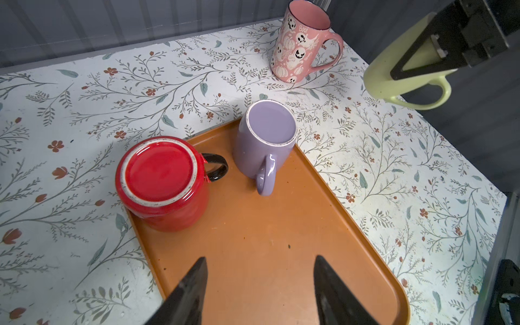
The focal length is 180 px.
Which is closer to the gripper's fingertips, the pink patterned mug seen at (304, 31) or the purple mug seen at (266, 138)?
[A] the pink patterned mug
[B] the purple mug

[B] the purple mug

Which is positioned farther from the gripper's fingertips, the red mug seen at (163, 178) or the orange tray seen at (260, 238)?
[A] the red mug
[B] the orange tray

[B] the orange tray

